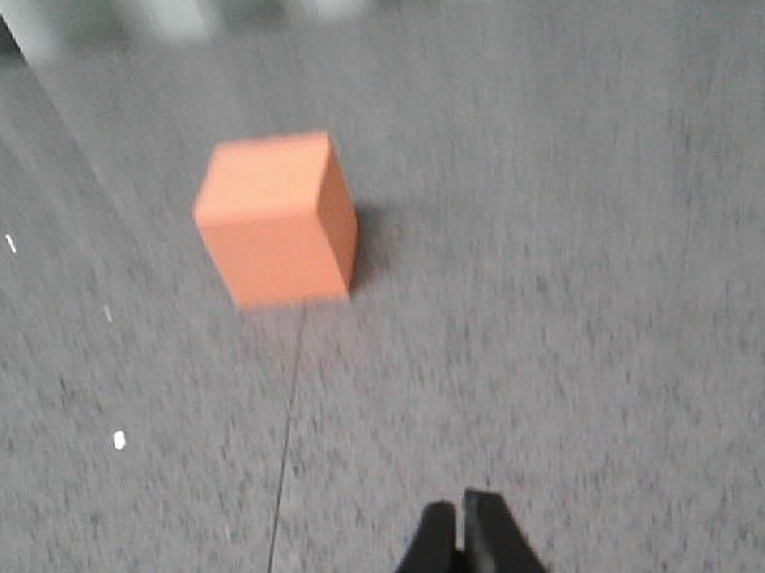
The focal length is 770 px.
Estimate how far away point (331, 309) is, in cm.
39.9
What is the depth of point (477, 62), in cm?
54.5
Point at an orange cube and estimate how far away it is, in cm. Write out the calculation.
Pixel: (276, 221)
Endpoints: (266, 139), (285, 301)
Apparent size = √((285 − 266)² + (301 − 139)²) = 163 px
Real size ≈ 8.4 cm
Depth = focal length × real size ÷ apparent size = 770 × 8.4 ÷ 163 = 39.7 cm
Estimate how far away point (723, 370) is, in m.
0.339
